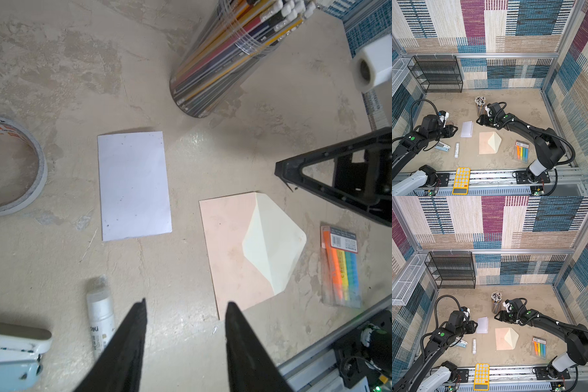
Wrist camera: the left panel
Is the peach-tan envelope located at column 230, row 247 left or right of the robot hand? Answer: right
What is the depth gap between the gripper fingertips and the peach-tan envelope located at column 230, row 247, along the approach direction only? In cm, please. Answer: 20.2 centimetres
